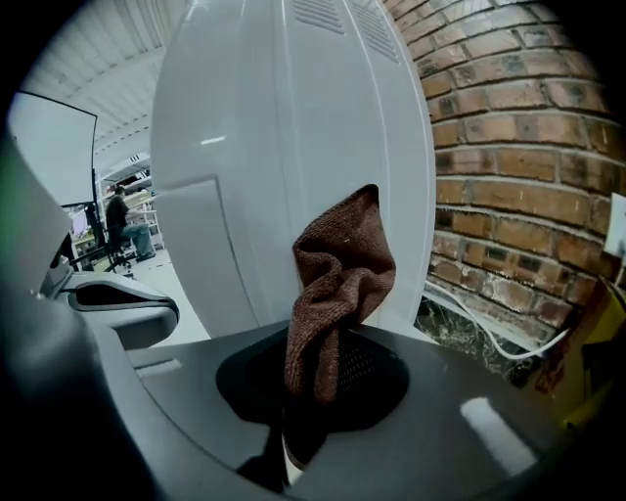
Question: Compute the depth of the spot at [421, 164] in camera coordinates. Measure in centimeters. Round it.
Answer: Approx. 14 centimeters.

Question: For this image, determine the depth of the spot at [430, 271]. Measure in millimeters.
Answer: Approx. 316 millimeters.

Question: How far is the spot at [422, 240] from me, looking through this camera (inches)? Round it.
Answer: Approx. 7 inches.

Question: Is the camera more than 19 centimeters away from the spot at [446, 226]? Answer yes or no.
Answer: Yes.

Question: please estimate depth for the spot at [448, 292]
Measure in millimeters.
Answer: Approx. 273 millimeters.

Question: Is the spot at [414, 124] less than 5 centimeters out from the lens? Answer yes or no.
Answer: No.

